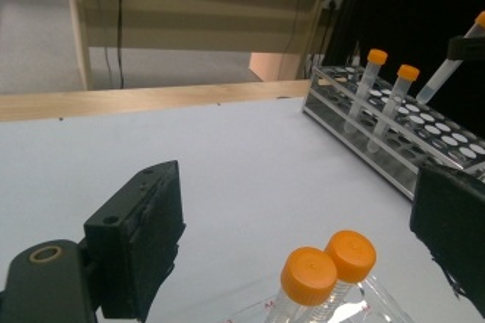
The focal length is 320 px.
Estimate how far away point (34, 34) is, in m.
2.185
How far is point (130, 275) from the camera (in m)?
0.067
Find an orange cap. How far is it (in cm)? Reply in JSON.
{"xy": [309, 272], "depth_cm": 12.2}
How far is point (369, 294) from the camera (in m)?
0.182
